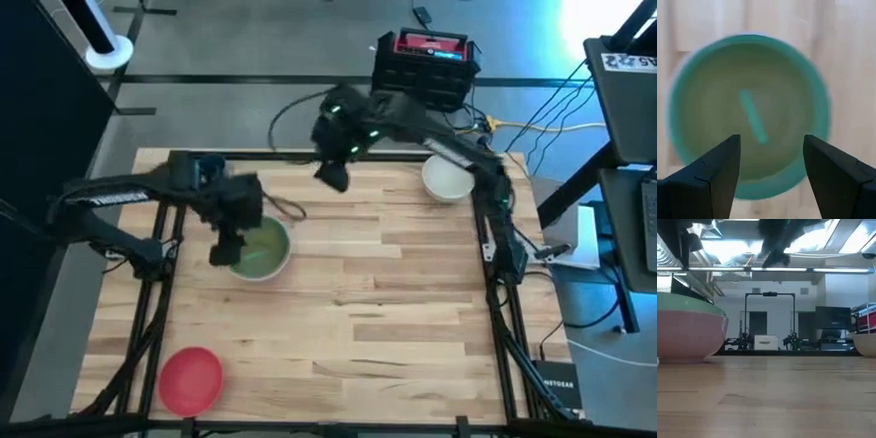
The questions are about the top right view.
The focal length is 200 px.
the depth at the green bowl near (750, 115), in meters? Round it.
0.28 meters
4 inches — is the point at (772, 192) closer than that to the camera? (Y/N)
N
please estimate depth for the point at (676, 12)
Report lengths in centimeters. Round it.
29 centimeters
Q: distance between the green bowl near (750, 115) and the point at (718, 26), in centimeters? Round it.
15 centimeters
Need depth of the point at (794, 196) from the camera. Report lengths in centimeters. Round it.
33 centimeters
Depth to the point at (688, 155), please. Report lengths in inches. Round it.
9 inches
